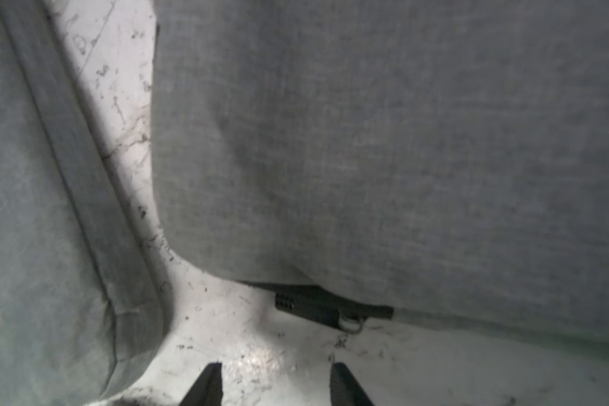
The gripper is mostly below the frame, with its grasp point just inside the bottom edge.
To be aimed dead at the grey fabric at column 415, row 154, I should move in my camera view up.
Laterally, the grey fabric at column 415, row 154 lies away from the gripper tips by four centimetres right.
